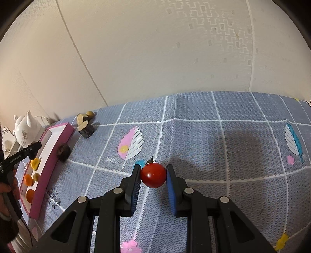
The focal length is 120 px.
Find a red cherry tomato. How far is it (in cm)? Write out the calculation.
Location: (153, 175)
Endpoints: (143, 166), (163, 184)
Span in the image = √((163 - 143)² + (184 - 166)²) = 27 px
Actual span ≈ 2.6 cm
Depth = focal length · actual span / span in the image = 120 · 2.6 / 27 = 11.6 cm
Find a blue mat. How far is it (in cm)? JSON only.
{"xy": [214, 136], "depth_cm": 16.8}
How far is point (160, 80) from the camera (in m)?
0.250
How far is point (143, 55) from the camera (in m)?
0.208
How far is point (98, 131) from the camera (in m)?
0.257
